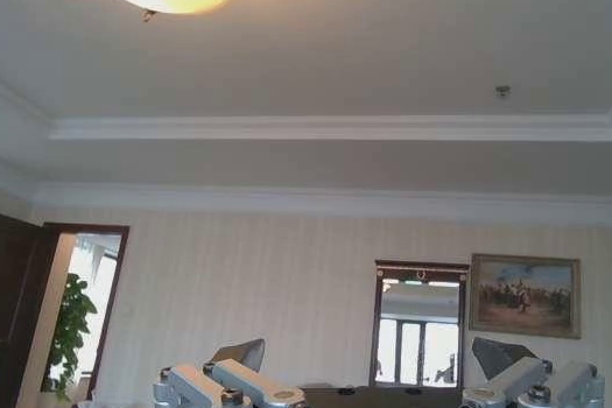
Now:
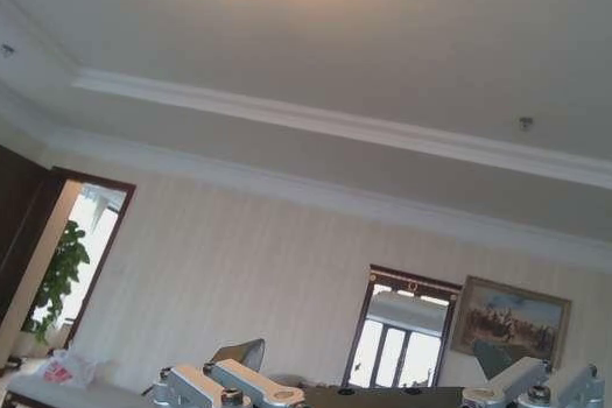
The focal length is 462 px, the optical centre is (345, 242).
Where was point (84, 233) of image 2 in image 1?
[86, 283]
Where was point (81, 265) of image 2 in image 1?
[88, 315]
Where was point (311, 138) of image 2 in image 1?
[295, 146]
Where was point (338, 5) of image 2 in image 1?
[299, 8]
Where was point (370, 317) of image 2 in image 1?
[383, 316]
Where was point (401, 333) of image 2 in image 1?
[416, 326]
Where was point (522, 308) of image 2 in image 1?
[532, 275]
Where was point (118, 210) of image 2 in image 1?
[115, 255]
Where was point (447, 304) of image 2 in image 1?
[457, 286]
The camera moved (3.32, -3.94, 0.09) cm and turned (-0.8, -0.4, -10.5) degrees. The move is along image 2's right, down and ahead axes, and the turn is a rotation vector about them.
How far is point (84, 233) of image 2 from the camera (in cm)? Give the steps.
Same point in image 1: (86, 283)
Lens distortion: small
Without the rotation = (86, 283) rotated by (0.8, 0.4, 10.5) degrees = (88, 229)
Parallax in x = 88 - 84 = 4 px, too small to triangulate
Depth by eye ≈ 467.4 cm
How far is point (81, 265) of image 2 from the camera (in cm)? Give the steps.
Same point in image 1: (88, 315)
Lens distortion: small
Without the rotation = (88, 315) rotated by (0.8, 0.4, 10.5) degrees = (84, 261)
Parallax in y = 261 - 265 = -4 px, too small to triangulate
Depth by eye ≈ 479.0 cm
